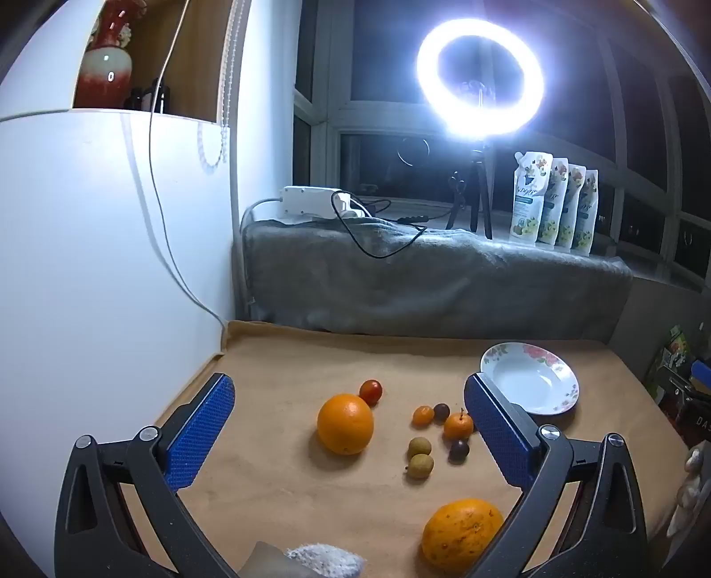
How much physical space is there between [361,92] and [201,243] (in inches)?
39.40

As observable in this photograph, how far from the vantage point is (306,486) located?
0.229 m

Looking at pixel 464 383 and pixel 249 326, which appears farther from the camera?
pixel 249 326

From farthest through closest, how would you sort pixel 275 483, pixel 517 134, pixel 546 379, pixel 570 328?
1. pixel 517 134
2. pixel 570 328
3. pixel 546 379
4. pixel 275 483

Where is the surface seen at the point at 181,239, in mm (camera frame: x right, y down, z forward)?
(-229, -75, 315)

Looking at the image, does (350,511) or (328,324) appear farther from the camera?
(328,324)

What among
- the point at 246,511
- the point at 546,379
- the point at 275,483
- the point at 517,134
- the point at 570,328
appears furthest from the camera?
the point at 517,134

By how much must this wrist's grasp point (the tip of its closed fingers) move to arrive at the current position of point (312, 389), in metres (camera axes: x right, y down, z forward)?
(-0.054, 0.099, 0.240)

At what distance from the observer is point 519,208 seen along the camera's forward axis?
1.806ft

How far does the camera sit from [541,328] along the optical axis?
437 mm

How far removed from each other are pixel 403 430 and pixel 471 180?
46.6cm

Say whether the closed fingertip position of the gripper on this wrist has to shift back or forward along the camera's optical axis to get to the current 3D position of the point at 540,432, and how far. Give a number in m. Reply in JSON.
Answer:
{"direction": "back", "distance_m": 0.071}

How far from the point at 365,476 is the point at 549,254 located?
462 millimetres

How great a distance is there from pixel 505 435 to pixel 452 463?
244mm

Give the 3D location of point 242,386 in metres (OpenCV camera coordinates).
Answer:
(-0.157, 0.133, 0.361)

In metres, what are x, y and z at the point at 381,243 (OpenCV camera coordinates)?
(0.049, -0.081, 0.417)

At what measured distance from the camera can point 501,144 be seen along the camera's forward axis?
930mm

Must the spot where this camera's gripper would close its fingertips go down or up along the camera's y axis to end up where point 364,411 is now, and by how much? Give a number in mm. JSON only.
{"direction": "down", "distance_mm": 93}

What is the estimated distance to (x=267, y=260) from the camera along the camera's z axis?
18.13 inches

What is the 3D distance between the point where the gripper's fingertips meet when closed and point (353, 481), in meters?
0.192

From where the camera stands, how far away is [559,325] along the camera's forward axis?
1.411 feet

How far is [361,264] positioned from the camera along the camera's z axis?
42.9 cm

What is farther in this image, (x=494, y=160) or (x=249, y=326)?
(x=494, y=160)

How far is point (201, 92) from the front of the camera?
12.90 inches

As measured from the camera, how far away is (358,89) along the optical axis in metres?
0.921

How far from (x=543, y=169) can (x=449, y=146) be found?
640 mm

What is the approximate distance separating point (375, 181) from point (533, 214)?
2.505 feet
